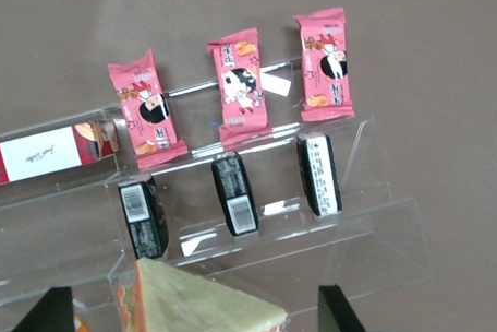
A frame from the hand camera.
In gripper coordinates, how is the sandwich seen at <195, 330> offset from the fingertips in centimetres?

left 1.4, down 10.2 and forward 14.3

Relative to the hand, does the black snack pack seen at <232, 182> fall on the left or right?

right

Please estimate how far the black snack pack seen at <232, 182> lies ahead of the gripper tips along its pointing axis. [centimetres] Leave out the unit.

23.0

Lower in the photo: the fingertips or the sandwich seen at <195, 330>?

the sandwich seen at <195, 330>

